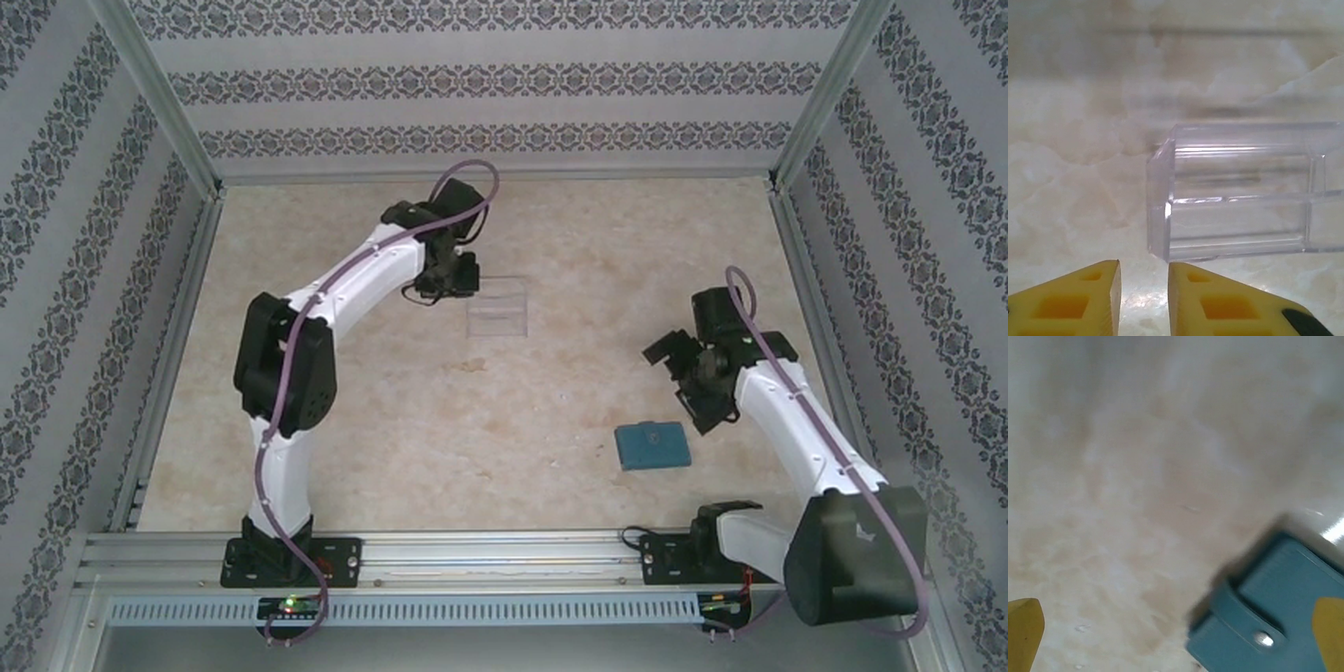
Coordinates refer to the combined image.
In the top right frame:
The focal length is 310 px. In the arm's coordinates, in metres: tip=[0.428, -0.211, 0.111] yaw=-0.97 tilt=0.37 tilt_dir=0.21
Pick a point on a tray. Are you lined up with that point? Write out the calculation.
Tray: pixel (1266, 192)
Going straight down, the gripper lands at: (1122, 202)
Error right in the picture ~ 0.091 m
Error up in the picture ~ 0.004 m
Picture right, in the arm's axes = (cos(yaw), sin(yaw)) = (cos(-0.97), sin(-0.97)) = (0.565, -0.825)
Picture up, in the arm's axes = (-sin(yaw), cos(yaw)) = (0.825, 0.565)
Move = error right * picture right + error up * picture up = 0.091 * (0.565, -0.825) + 0.004 * (0.825, 0.565) = (0.055, -0.073) m
Target = tip + move = (0.428, -0.211) + (0.055, -0.073) = (0.483, -0.284) m
Distance to move = sqrt(0.055**2 + (-0.073)**2) = 0.091 m
Lined up (within 0.02 m)? 0.091 >= 0.02, so no
